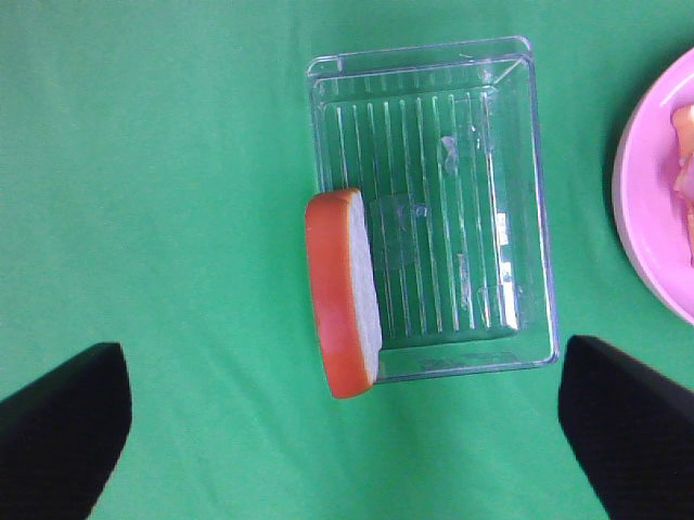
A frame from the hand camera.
<question>What is the separation between the fingertips and the plate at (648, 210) in cm? Round it.</question>
<answer>~32 cm.</answer>
<question>From the wrist camera view, how far is the bread slice at (345, 308) from the fingertips in cm? Round it.</question>
<answer>~12 cm.</answer>
